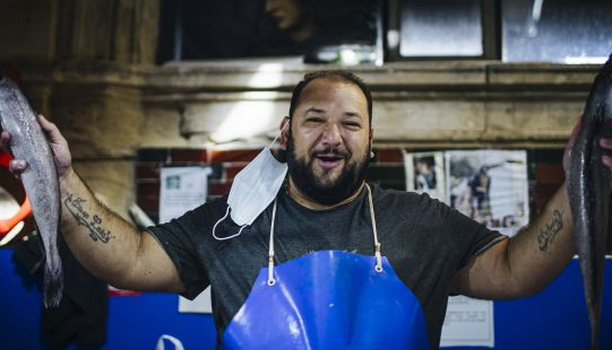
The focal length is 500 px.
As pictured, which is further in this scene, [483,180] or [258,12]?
[258,12]

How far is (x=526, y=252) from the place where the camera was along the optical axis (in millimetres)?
1625

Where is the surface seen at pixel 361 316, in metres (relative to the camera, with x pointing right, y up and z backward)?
(0.18, -0.46, -1.63)

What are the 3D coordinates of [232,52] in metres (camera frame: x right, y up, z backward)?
(-0.51, 0.86, -3.53)

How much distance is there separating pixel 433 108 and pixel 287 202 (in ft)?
5.25

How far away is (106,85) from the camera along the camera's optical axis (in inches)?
125

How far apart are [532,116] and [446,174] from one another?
2.19 feet

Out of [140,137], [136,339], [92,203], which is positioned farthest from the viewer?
[140,137]

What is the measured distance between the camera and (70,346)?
273 cm

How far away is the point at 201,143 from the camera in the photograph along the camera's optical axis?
323 centimetres

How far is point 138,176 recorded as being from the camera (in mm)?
3181

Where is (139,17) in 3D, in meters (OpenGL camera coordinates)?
(-1.11, 1.06, -3.38)

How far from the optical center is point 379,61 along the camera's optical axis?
3.40 m

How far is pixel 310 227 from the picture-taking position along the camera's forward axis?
1806mm

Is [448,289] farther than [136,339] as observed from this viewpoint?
No

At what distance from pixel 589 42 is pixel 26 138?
335 cm

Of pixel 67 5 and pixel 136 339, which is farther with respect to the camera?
pixel 67 5

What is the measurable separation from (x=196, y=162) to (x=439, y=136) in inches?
59.3

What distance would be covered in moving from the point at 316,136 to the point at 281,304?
59 cm

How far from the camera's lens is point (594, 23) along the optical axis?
333 centimetres

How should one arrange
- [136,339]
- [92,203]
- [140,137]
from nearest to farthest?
[92,203]
[136,339]
[140,137]

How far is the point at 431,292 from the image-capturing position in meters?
1.71

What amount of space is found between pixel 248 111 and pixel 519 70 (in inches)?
66.5
